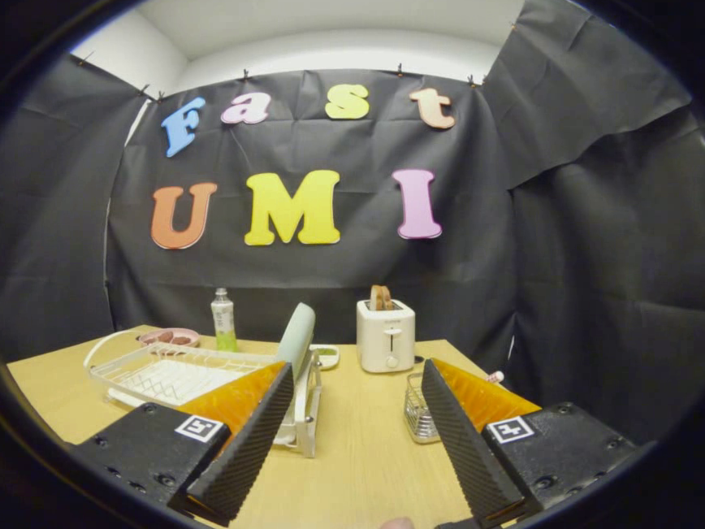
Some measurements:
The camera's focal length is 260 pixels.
The range from the camera to the pink dish at (170, 337) is 662 mm.
Measured in 3D, the distance from the small bottle at (222, 320) to the small white dish at (326, 356) is 290 mm.
Between the wooden table at (364, 450) and the white toaster at (386, 335), the object deeper in the scene is the white toaster.
As the crow flies, the point at (521, 366) to the white toaster at (386, 335) is 708 mm.
From the lens, the small bottle at (222, 320) is about 606 mm away.
